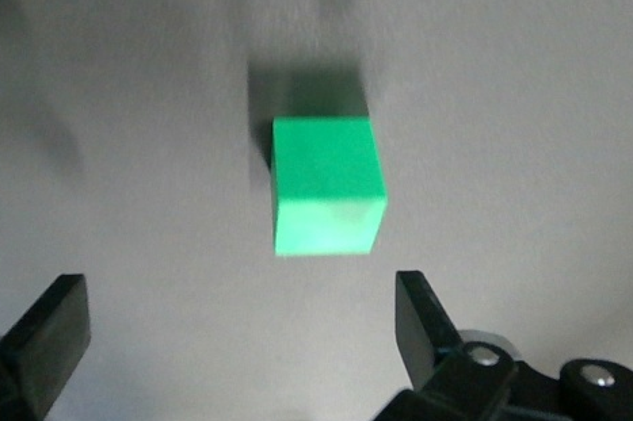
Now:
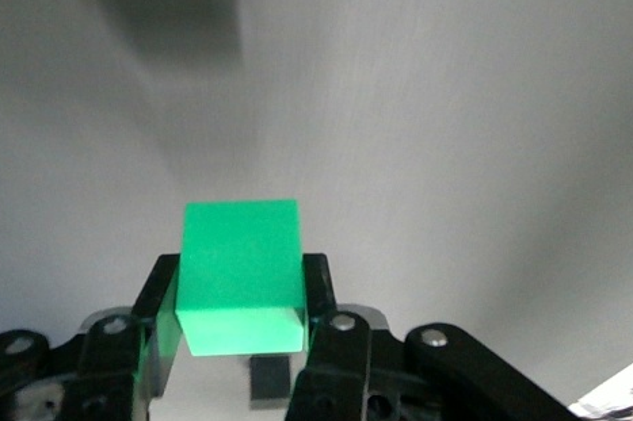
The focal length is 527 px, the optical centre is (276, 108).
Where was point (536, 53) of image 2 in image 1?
[546, 307]
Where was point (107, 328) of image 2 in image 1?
on the gripper
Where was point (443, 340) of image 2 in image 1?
on the gripper
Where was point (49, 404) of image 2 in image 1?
on the gripper
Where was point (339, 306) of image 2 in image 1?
on the gripper
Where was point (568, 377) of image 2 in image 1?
out of view
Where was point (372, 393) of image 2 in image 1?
on the gripper
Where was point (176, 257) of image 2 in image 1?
on the gripper
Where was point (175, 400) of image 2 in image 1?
out of view
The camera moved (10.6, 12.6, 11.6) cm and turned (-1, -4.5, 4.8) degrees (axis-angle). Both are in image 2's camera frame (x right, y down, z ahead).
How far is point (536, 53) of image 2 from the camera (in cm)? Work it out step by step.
Match in image 1: (546, 307)
Lens distortion: small
With the camera's turn undone = (546, 307) rotated by (1, 4.5, -4.8) degrees = (615, 280)
Parallax in y = 280 - 53 = 227 px
Pixels from centre = 280 - 108 = 172 px
Depth = (focal length × move down - pixels from centre × move ahead) / parallax = (527 × 12.6 - 172 × 11.6) / 227 = (6640.2 - 1995.2) / 227 = 4645 / 227 = 20.5 cm
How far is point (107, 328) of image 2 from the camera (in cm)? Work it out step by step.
Match in image 1: it moves with the camera, so can't triangulate
Estimated depth ≈ 11.7 cm
